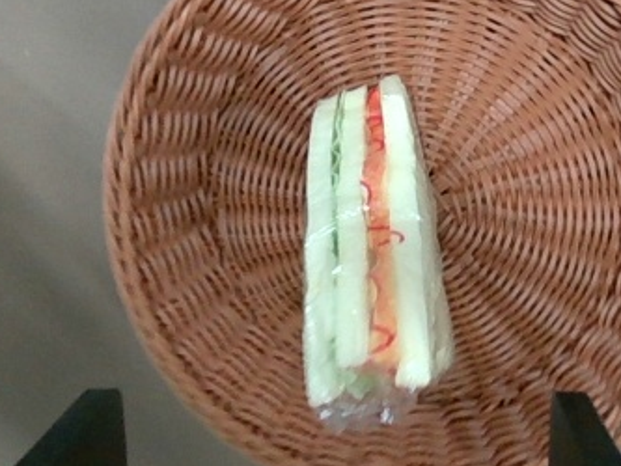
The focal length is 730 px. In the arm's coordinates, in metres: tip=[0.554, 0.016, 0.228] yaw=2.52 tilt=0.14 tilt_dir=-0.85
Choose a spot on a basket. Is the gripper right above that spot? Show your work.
Basket: at (580, 151)
Going straight down, the gripper lands at: (409, 257)
Error right in the picture ~ 0.076 m
Error up in the picture ~ 0.033 m
Picture right, in the arm's axes = (cos(yaw), sin(yaw)) = (cos(2.52), sin(2.52)) = (-0.813, 0.582)
Picture up, in the arm's axes = (-sin(yaw), cos(yaw)) = (-0.582, -0.813)
Move = error right * picture right + error up * picture up = 0.076 * (-0.813, 0.582) + 0.033 * (-0.582, -0.813) = (-0.081, 0.017) m
New position = tip + move = (0.554, 0.016) + (-0.081, 0.017) = (0.473, 0.033) m
Length of the move = sqrt((-0.081)**2 + 0.017**2) = 0.083 m
Lined up (within 0.02 m)? 0.083 >= 0.02, so no
